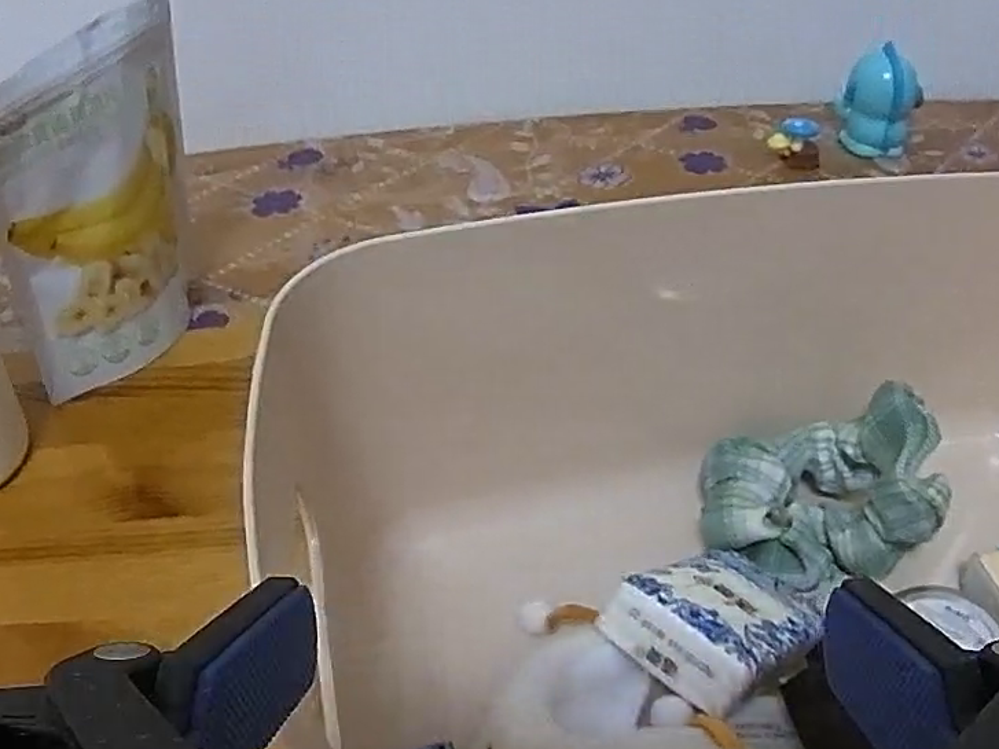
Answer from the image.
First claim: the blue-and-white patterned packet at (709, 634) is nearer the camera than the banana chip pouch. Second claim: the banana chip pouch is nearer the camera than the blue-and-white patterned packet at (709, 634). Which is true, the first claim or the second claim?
the first claim
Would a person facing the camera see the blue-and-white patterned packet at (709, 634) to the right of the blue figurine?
yes
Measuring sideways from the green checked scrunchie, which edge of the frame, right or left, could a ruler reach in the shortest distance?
right
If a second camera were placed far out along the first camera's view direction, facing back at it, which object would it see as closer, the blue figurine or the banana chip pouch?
the blue figurine
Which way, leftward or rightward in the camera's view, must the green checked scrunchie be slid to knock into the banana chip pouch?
leftward
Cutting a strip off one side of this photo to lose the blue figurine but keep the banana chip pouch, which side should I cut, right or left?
right
